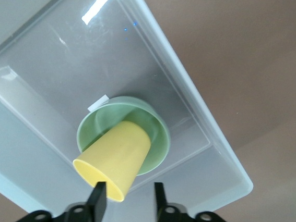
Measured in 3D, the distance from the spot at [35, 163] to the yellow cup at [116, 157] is 6.0 inches.
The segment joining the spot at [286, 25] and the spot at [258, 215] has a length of 14.8 inches.
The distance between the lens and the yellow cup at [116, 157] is 9.3 inches.
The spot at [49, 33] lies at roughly 9.9 inches from the camera.
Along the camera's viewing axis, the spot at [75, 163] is 9.1 inches out.
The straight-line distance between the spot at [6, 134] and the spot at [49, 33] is 6.3 inches.
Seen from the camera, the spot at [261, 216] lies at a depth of 16.9 inches.
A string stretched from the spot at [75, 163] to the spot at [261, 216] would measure 16.4 inches.
